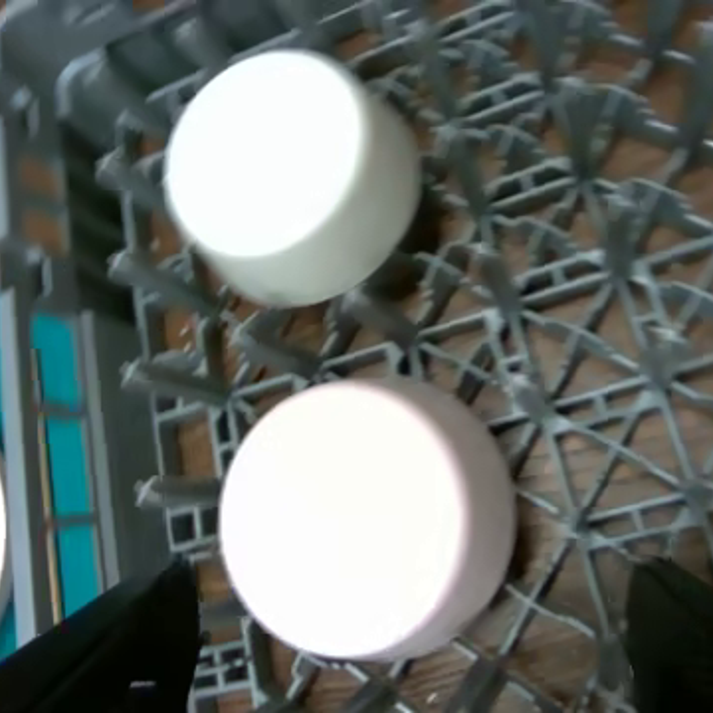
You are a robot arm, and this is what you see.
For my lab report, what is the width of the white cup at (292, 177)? Approximately 11.1 centimetres.
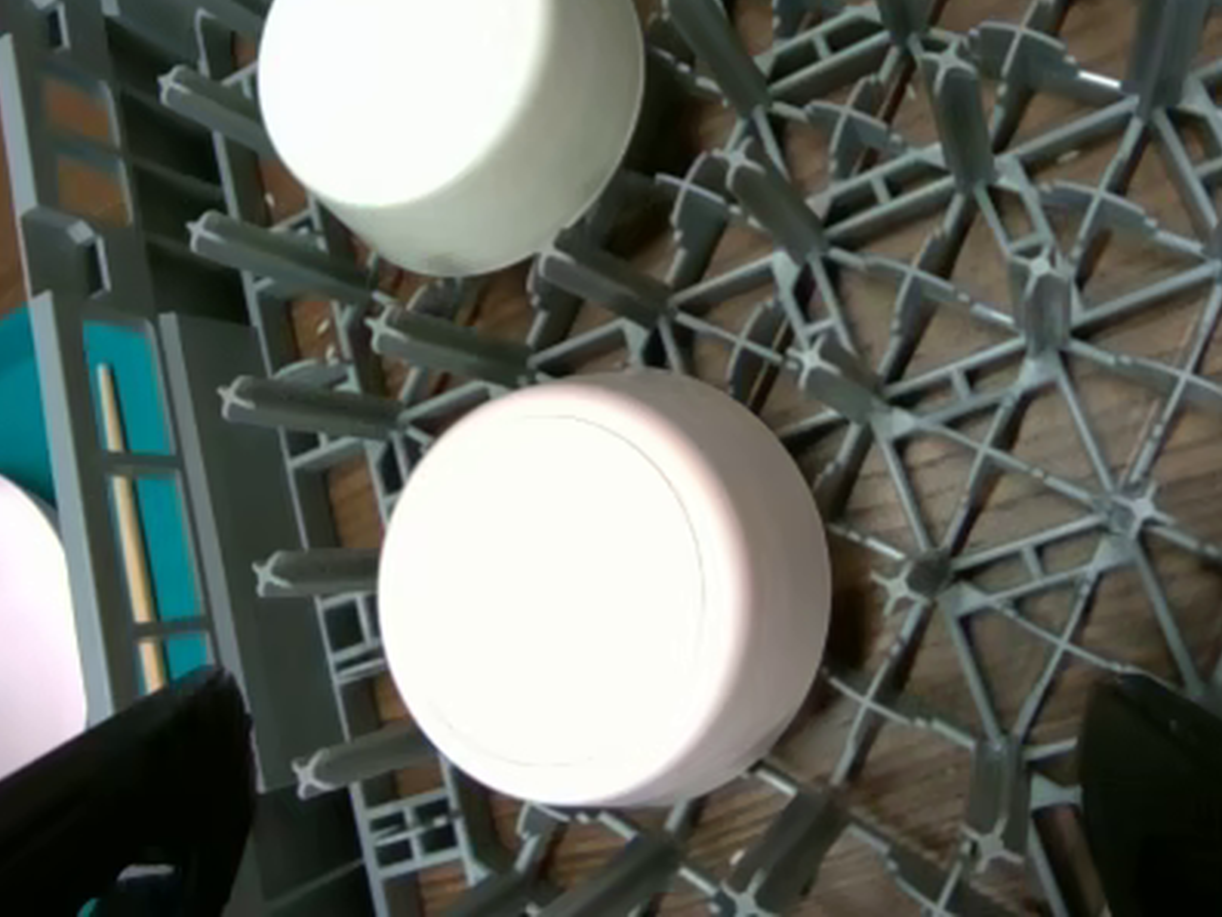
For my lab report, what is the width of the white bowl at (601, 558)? Approximately 11.1 centimetres.
